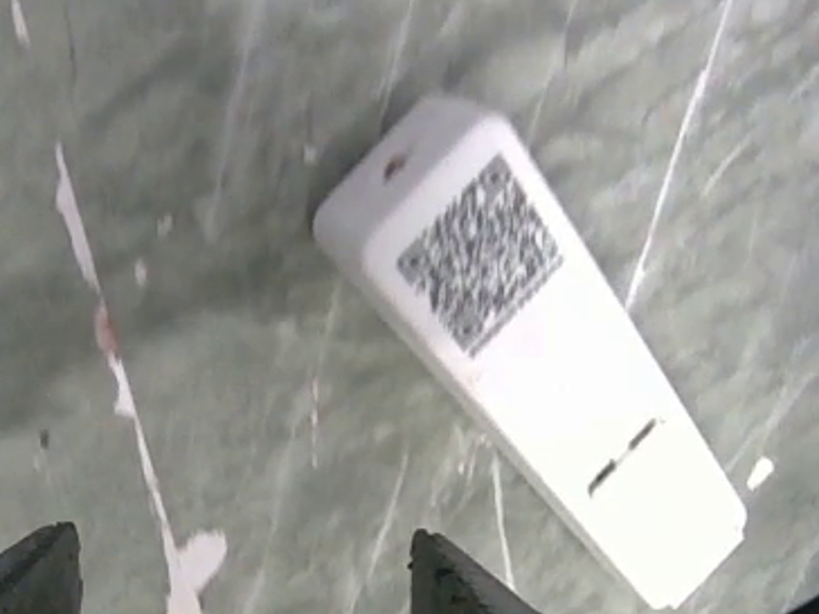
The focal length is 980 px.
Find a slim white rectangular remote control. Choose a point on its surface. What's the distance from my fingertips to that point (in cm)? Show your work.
Where the fingertips would meet: pixel (241, 549), depth ≈ 14.9 cm
Slim white rectangular remote control: pixel (446, 232), depth ≈ 16.5 cm
Ahead = object depth − fingertip depth = 16.5 − 14.9 = 1.6 cm
Right of the fingertips ≈ 3.4 cm
Down from the fingertips ≈ -5.2 cm
Total distance = √(ahead² + right² + down²) = √(1.6² + 3.4² + (-5.2)²) = 6.4 cm
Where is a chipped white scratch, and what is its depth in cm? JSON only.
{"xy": [691, 113], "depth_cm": 20.5}
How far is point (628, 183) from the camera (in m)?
0.207
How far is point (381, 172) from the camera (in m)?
0.169
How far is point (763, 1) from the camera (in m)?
0.200
